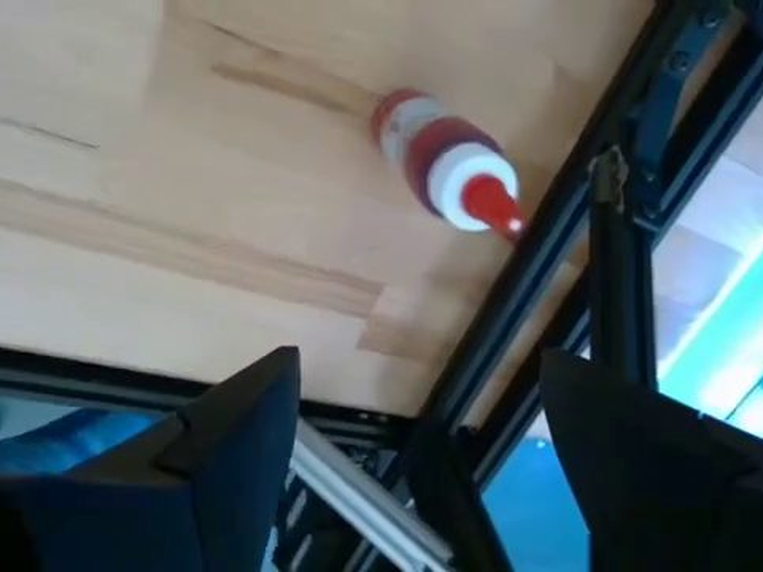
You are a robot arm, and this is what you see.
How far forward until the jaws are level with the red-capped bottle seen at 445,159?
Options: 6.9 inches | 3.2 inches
3.2 inches
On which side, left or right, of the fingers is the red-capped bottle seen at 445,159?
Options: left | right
right
